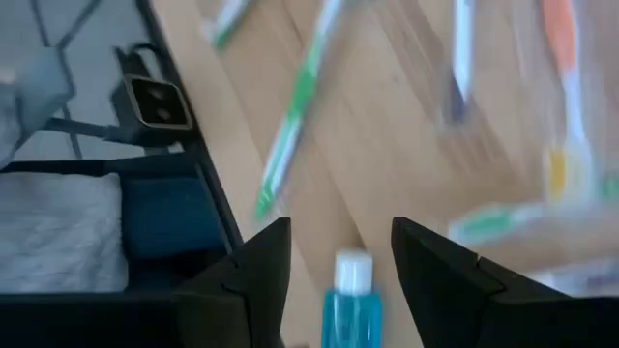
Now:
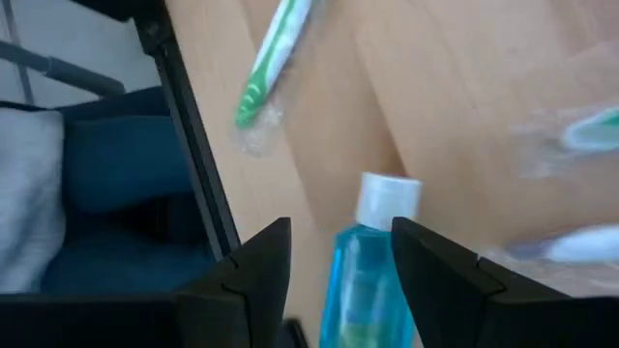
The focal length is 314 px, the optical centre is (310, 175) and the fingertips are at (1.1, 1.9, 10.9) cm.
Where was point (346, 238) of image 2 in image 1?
[332, 295]
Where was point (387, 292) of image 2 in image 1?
[358, 331]
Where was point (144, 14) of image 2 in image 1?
[187, 140]
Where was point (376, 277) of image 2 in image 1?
[349, 322]
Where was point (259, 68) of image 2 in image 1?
[267, 180]
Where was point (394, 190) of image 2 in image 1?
[355, 267]
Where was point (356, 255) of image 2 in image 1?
[336, 309]
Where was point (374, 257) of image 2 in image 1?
[347, 309]
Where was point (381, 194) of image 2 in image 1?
[348, 270]
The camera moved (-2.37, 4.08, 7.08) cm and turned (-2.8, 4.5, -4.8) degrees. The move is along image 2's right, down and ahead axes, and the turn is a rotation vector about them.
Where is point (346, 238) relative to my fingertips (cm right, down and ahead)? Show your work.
In image 1: (332, 295)
Lens distortion: small
Without the rotation = (332, 295) rotated by (2.8, -4.5, 4.8) degrees = (298, 278)
Parallax in x = 298 − 346 = -48 px
Pixels from centre = 298 − 310 = -12 px
Depth = (focal length × move right − pixels from centre × move ahead) ÷ parallax = (314 × (-2.37) − (-12) × 7.08) ÷ (-48) = (-744.18 − (-84.96)) ÷ (-48) = -659.22 ÷ (-48) = 13.7 cm
Right of the camera = (x − centre x) × depth ÷ focal length = (346 − 310) × 13.7 ÷ 314 = 1.6 cm
Down from the camera = (y − centre y) × depth ÷ focal length = (238 − 175) × 13.7 ÷ 314 = 2.7 cm
From the fingertips = (right, down, depth) − fingertips = (1.6, 2.7, 13.7) − (1.1, 1.9, 10.9) = (0.5, 0.8, 2.8) cm
Would closing now pinch that exact spot? no
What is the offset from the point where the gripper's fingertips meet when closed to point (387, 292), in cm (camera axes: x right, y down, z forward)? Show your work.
In image 1: (358, 331)
Lens distortion: small
Without the rotation = (358, 331) rotated by (2.8, -4.5, 4.8) degrees = (320, 314)
Parallax in x = 320 − 387 = -67 px
Pixels from centre = 320 − 310 = 10 px
Depth = (focal length × move right − pixels from centre × move ahead) ÷ parallax = (314 × (-2.37) − 10 × 7.08) ÷ (-67) = (-744.18 − 70.8) ÷ (-67) = -814.98 ÷ (-67) = 12.2 cm
Right of the camera = (x − centre x) × depth ÷ focal length = (387 − 310) × 12.2 ÷ 314 = 3.0 cm
Down from the camera = (y − centre y) × depth ÷ focal length = (292 − 175) × 12.2 ÷ 314 = 4.5 cm
From the fingertips = (right, down, depth) − fingertips = (3.0, 4.5, 12.2) − (1.1, 1.9, 10.9) = (1.9, 2.6, 1.3) cm
Would closing now pinch that exact spot? no
